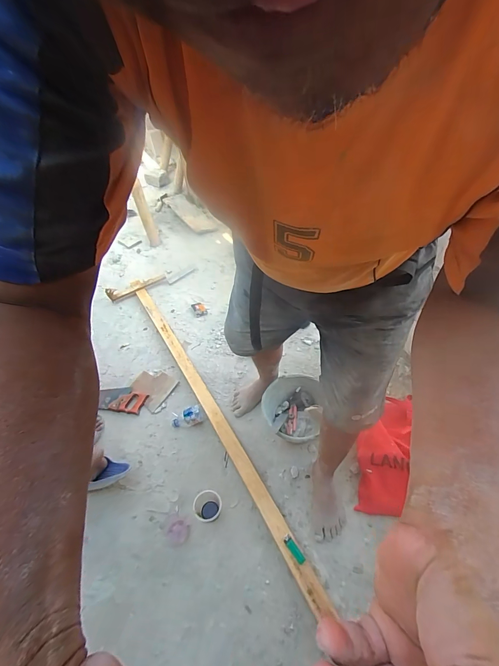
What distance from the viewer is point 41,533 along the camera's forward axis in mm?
151

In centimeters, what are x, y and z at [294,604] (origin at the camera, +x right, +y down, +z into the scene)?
(13.0, 77.6, 89.9)

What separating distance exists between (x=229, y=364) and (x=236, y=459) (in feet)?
1.451

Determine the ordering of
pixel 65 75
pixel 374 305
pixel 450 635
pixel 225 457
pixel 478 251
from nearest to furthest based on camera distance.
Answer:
pixel 450 635, pixel 65 75, pixel 478 251, pixel 374 305, pixel 225 457

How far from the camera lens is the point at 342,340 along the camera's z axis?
0.637 meters

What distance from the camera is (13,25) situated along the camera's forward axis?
0.492 ft

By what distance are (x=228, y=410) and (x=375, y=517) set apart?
632 mm

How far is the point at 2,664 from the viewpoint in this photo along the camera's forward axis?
0.366 feet

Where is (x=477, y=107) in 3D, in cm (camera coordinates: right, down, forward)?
(11.7, -11.6, 16.1)

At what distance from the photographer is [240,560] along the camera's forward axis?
3.203 ft

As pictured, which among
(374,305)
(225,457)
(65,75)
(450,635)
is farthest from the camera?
(225,457)

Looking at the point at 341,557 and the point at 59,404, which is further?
the point at 341,557

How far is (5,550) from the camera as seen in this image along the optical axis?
0.452 feet

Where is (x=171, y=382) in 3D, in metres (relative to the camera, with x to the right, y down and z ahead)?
(-0.347, 0.220, 1.391)

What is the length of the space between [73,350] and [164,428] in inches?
44.35

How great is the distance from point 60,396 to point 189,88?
0.204 metres

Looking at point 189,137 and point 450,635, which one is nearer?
point 450,635

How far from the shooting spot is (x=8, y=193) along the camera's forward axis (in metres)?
0.184

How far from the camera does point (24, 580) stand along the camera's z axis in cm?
13.5

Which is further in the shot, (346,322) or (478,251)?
(346,322)

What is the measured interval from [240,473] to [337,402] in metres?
0.543

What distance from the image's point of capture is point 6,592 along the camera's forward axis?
128mm

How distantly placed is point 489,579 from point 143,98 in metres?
0.308
